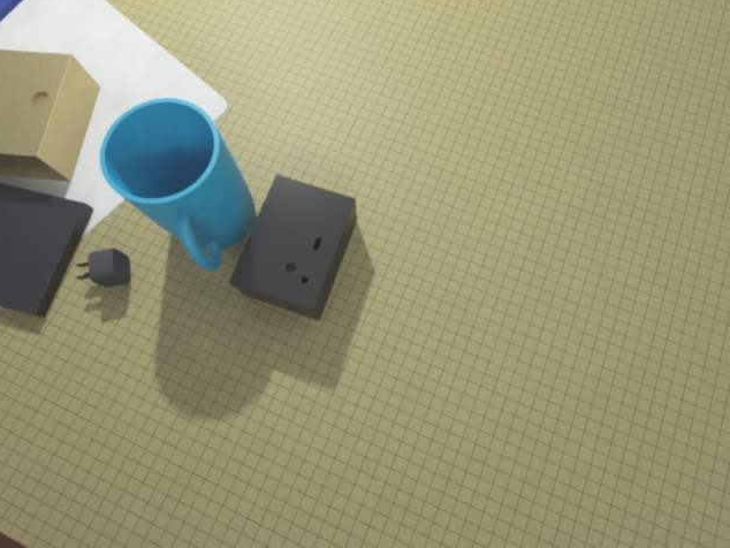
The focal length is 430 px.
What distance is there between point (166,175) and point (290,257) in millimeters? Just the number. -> 156
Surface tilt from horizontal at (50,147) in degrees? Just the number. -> 90
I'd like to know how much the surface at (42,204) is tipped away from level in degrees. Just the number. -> 0
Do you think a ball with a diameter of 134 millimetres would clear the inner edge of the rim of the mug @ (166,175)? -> No
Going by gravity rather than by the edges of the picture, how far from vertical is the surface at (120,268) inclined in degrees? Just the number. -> 0
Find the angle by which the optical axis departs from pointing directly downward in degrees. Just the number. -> 16
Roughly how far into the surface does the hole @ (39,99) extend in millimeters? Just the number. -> 3
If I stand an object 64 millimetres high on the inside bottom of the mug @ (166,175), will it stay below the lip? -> Yes
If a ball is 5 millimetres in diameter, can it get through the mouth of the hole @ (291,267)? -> Yes
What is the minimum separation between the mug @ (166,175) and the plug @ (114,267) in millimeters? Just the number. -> 51
